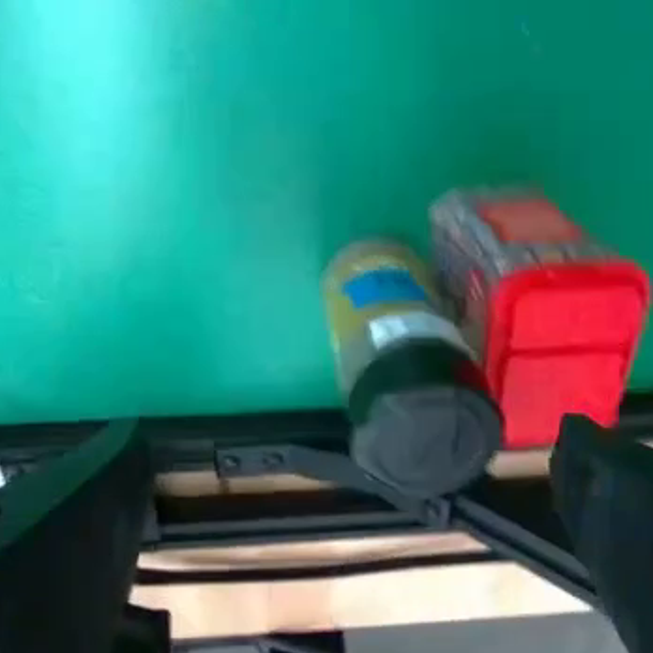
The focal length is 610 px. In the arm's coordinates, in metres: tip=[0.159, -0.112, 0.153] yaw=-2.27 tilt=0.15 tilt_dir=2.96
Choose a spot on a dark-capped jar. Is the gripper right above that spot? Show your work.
Dark-capped jar: pixel (398, 366)
Going straight down, the gripper lands at: (293, 214)
Offset right in the picture: about 0.025 m
Offset up in the picture: about -0.021 m
Picture right, in the arm's axes = (cos(yaw), sin(yaw)) = (cos(-2.27), sin(-2.27)) = (-0.644, -0.765)
Picture up, in the arm's axes = (-sin(yaw), cos(yaw)) = (0.765, -0.644)
Move = offset right * picture right + offset up * picture up = 0.025 * (-0.644, -0.765) + (-0.021) * (0.765, -0.644) = (-0.032, -0.006) m
New position = tip + move = (0.159, -0.112) + (-0.032, -0.006) = (0.127, -0.118) m
Length of the move = sqrt((-0.032)^2 + (-0.006)^2) = 0.033 m
Lined up (within 0.02 m)? 0.033 >= 0.02, so no
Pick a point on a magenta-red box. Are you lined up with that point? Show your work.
Magenta-red box: pixel (539, 319)
Going straight down, the gripper lands at: (293, 214)
Offset right in the picture: about 0.070 m
Offset up in the picture: about -0.012 m
Picture right, in the arm's axes = (cos(yaw), sin(yaw)) = (cos(-2.27), sin(-2.27)) = (-0.644, -0.765)
Picture up, in the arm's axes = (-sin(yaw), cos(yaw)) = (0.765, -0.644)
Move = offset right * picture right + offset up * picture up = 0.070 * (-0.644, -0.765) + (-0.012) * (0.765, -0.644) = (-0.054, -0.046) m
New position = tip + move = (0.159, -0.112) + (-0.054, -0.046) = (0.105, -0.158) m
Length of the move = sqrt((-0.054)^2 + (-0.046)^2) = 0.071 m
Lined up (within 0.02 m)? 0.071 >= 0.02, so no
